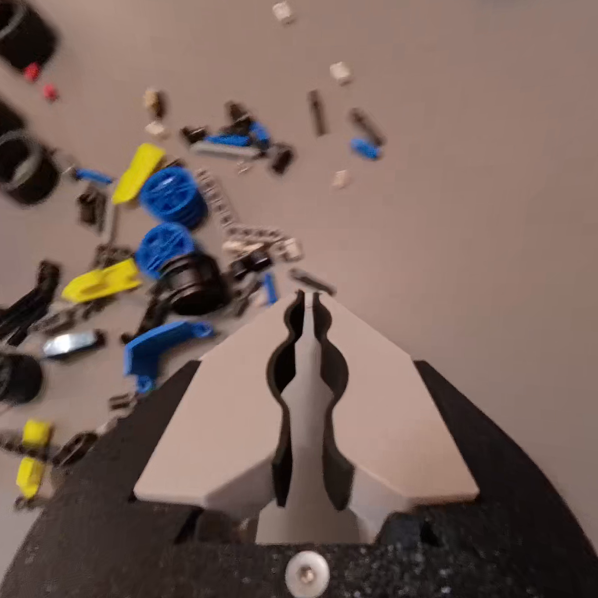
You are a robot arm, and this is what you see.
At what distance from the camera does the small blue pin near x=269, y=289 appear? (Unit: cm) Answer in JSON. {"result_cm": 18.3}
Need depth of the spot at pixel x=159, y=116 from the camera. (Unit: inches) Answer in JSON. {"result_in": 9.0}
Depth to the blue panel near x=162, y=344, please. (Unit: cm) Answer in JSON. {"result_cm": 18.2}
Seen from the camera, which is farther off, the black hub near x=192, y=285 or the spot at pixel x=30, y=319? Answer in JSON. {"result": "spot at pixel x=30, y=319"}
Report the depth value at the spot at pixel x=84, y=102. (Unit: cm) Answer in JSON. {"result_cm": 24.9}
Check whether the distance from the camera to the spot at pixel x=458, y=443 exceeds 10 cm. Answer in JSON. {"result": false}
